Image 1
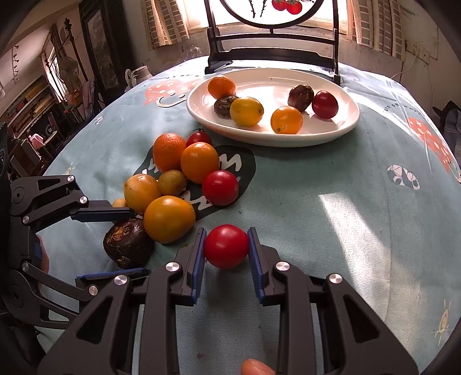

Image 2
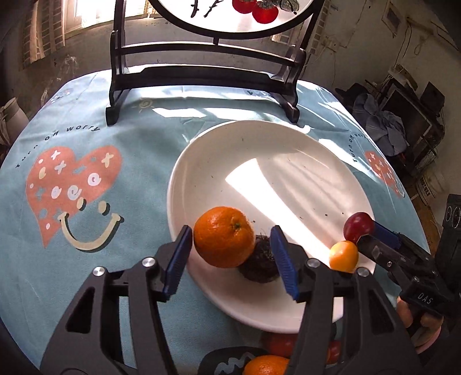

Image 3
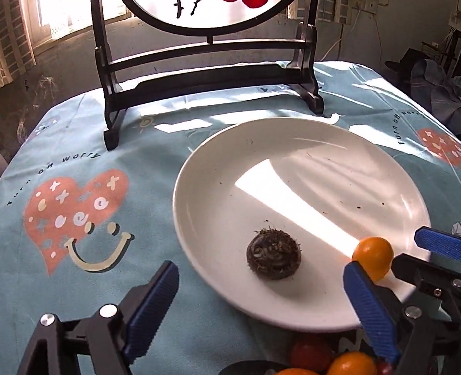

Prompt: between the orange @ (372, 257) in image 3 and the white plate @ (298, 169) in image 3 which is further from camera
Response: the white plate

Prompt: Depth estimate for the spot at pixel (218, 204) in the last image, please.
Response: Estimated at 23.3 centimeters.

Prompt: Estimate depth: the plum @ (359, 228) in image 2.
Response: The plum @ (359, 228) in image 2 sits about 14.8 centimeters away.

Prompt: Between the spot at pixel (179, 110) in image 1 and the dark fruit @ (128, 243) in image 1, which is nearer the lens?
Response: The dark fruit @ (128, 243) in image 1, it seems.

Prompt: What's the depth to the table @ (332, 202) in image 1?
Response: Roughly 13.3 centimeters from the viewpoint.

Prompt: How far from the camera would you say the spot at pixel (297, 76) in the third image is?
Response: That's 39.2 centimeters.

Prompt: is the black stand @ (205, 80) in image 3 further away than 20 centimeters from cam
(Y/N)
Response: Y

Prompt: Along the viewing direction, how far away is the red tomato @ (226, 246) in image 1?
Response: Around 10.2 centimeters.

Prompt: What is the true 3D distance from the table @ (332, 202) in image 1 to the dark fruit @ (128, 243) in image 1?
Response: 16.9 centimeters or so.

